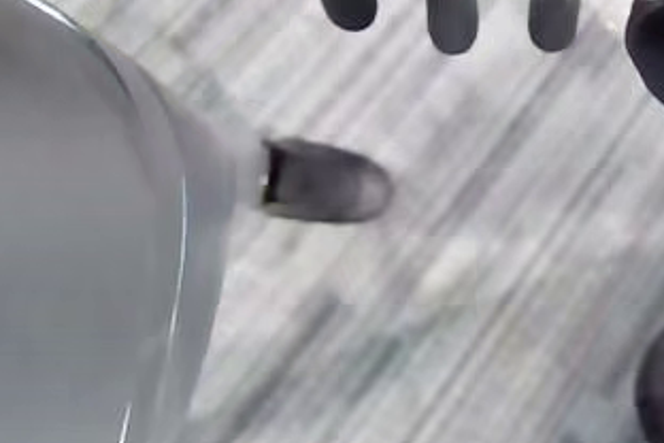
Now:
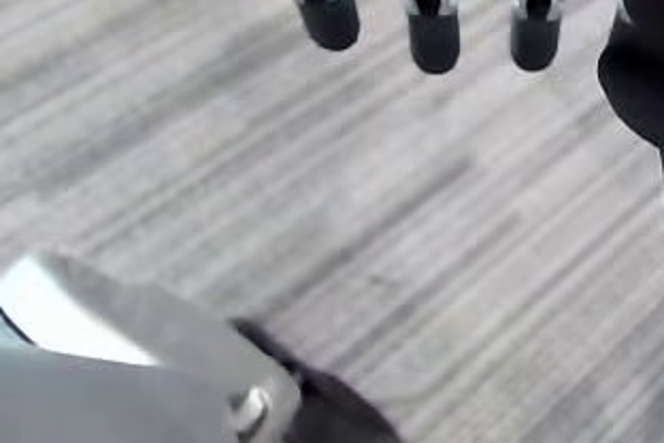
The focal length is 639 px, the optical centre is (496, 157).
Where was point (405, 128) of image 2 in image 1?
[254, 301]
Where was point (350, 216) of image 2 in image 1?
[215, 415]
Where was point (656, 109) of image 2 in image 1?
on the gripper
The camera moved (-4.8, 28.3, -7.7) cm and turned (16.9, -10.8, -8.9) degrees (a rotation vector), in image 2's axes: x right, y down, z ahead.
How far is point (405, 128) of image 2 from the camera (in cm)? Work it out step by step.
In image 1: (254, 301)
Lens distortion: small
With the camera's turn undone = (254, 301) rotated by (-16.9, 10.8, 8.9) degrees = (331, 470)
Disparity in y = 470 - 128 = 342 px
Pixels from centre = 470 - 157 = 313 px
Depth = (focal length · move down - pixels from centre · move ahead) / disparity = (639 · 28.3 - 313 · (-7.7)) / 342 = (18083.7 - (-2410.1)) / 342 = 20493.8 / 342 = 59.9 cm
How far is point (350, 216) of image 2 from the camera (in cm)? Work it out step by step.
In image 1: (215, 415)
Lens distortion: small
With the camera's turn undone = (215, 415) rotated by (-16.9, 10.8, 8.9) degrees = (261, 594)
Disparity in y = 594 - 216 = 378 px
Pixels from centre = 594 - 157 = 437 px
Depth = (focal length · move down - pixels from centre · move ahead) / disparity = (639 · 28.3 - 437 · (-7.7)) / 378 = (18083.7 - (-3364.9)) / 378 = 21448.6 / 378 = 56.7 cm
